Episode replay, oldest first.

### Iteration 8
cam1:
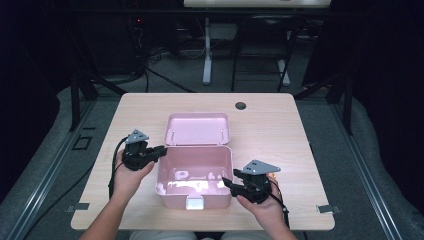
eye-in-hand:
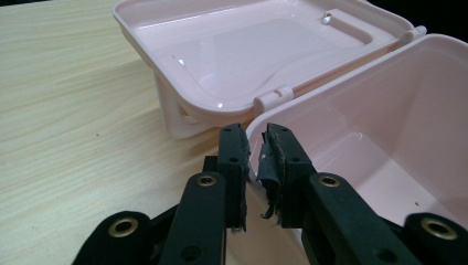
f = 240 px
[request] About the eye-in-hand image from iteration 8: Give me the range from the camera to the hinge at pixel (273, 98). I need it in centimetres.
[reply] ~12.4 cm
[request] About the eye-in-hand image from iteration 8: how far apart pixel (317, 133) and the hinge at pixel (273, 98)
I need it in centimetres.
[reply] ~8.8 cm

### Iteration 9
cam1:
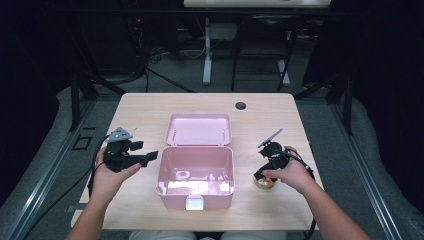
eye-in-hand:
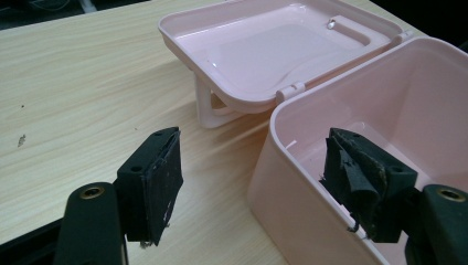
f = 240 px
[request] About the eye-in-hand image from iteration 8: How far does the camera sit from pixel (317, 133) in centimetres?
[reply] ~19.5 cm
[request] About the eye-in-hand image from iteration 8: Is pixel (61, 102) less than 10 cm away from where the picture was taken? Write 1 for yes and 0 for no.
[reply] 0
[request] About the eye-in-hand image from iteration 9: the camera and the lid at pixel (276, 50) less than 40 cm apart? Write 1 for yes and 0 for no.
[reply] 1
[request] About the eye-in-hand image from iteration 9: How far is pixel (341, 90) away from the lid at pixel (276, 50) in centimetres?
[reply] ~8.1 cm
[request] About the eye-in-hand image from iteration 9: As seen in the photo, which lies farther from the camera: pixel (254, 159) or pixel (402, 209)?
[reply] pixel (254, 159)
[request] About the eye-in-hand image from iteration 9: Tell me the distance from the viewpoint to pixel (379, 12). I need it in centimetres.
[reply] ~52.0 cm
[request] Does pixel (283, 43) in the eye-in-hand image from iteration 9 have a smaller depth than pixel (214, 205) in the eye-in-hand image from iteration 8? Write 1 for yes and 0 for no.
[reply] 0
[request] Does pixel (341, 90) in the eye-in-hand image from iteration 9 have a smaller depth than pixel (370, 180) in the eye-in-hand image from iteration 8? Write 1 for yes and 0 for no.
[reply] 1
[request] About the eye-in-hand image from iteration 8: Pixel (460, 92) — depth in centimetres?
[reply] ~19.4 cm
